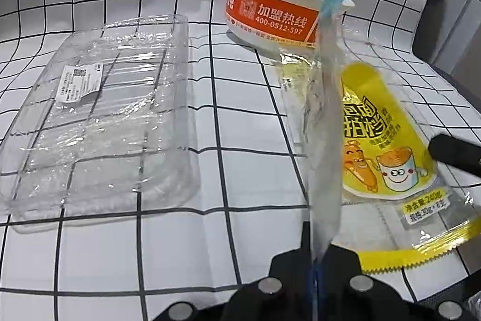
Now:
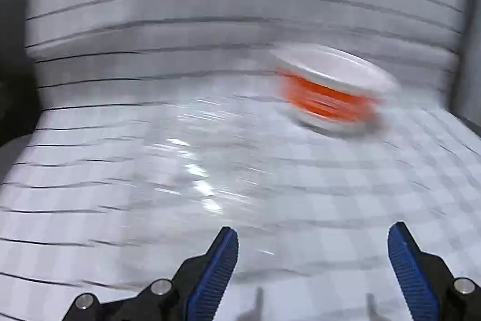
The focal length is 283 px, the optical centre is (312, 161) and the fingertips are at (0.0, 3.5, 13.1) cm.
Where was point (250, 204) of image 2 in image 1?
[162, 124]
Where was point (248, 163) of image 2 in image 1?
[174, 80]
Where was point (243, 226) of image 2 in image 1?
[147, 150]
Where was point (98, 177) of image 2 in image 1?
[9, 106]
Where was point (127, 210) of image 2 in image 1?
[17, 135]
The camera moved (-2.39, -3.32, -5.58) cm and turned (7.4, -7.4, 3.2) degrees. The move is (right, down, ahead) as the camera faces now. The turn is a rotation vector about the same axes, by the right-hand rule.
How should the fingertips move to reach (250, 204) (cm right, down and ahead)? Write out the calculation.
Same point in image 1: (162, 124)
Lens distortion: too large to triangulate
Depth ≈ 23.3 cm
Right of the camera = (x − centre x) × depth / focal length = (250 − 312) × 23.3 / 283 = -5.1 cm
Down from the camera = (y − centre y) × depth / focal length = (204 − 161) × 23.3 / 283 = 3.5 cm
From the fingertips = (right, down, depth) − fingertips = (-5.1, 3.5, 23.3) − (0.0, 3.5, 13.1) = (-5.1, 0.0, 10.2) cm
Between the fingers? no
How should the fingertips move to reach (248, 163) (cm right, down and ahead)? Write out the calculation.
Same point in image 1: (174, 80)
Lens distortion: too large to triangulate
Depth ≈ 27.6 cm
Right of the camera = (x − centre x) × depth / focal length = (248 − 312) × 27.6 / 283 = -6.2 cm
Down from the camera = (y − centre y) × depth / focal length = (163 − 161) × 27.6 / 283 = 0.2 cm
From the fingertips = (right, down, depth) − fingertips = (-6.2, 0.2, 27.6) − (0.0, 3.5, 13.1) = (-6.2, -3.3, 14.5) cm
Between the fingers? no
